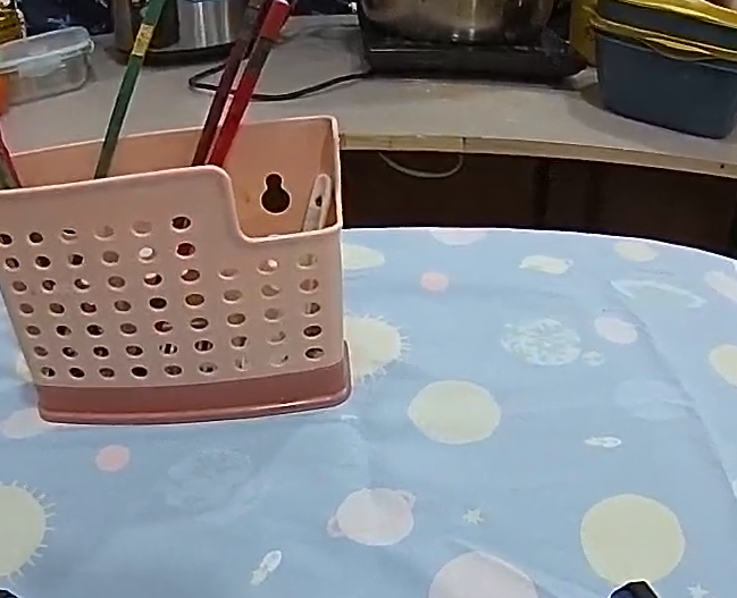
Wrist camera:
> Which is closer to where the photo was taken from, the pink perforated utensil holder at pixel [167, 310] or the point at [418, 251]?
the pink perforated utensil holder at pixel [167, 310]
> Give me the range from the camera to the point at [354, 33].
109.4 centimeters
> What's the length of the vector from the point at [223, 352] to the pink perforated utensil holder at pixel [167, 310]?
3.8 centimeters
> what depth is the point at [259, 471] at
34.4 centimeters
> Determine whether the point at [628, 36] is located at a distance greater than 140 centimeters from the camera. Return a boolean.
false
